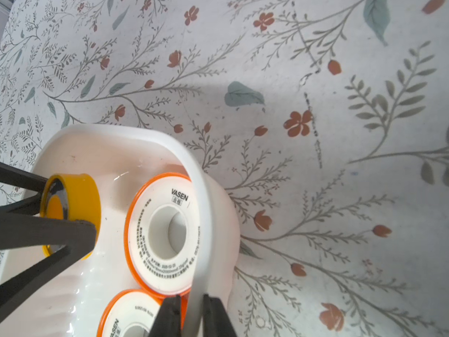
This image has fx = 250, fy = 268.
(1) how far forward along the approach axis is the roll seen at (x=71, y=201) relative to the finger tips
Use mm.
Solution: 64 mm
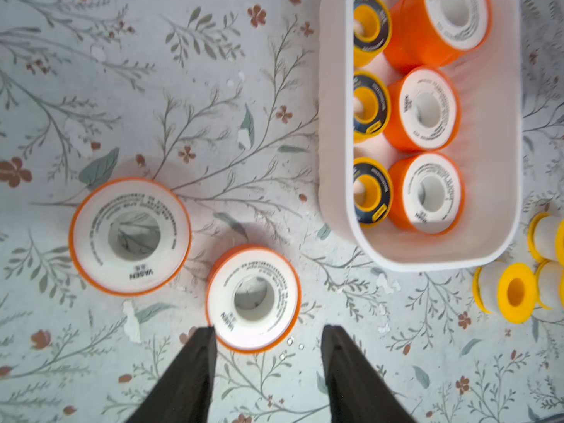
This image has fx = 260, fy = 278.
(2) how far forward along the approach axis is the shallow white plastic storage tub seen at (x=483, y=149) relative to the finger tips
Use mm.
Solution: 159 mm
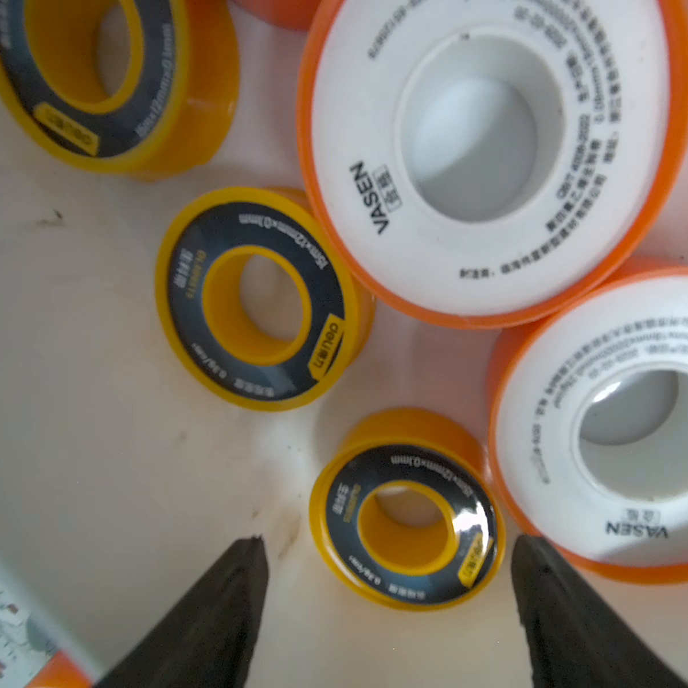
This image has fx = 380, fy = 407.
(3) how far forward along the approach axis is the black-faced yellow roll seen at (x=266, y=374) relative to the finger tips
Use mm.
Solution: 27 mm
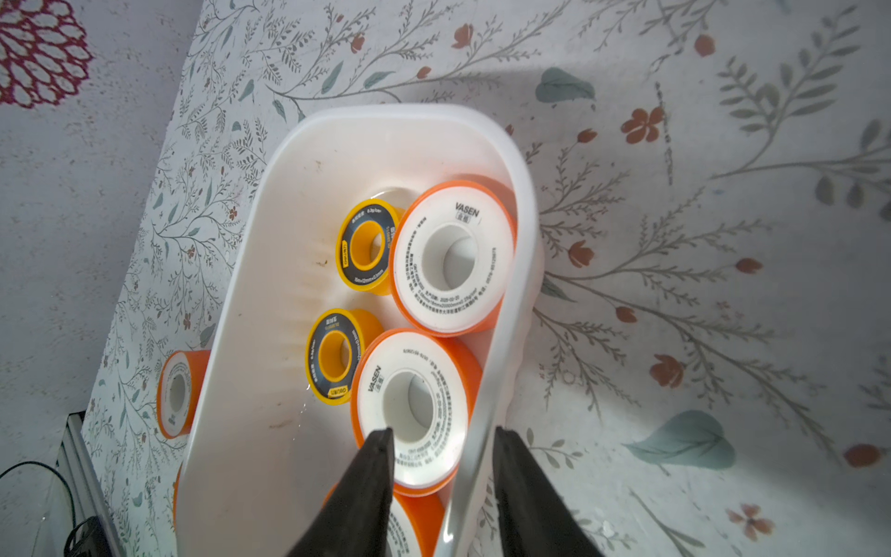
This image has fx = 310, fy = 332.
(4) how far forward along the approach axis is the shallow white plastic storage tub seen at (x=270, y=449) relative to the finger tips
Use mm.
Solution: 76 mm
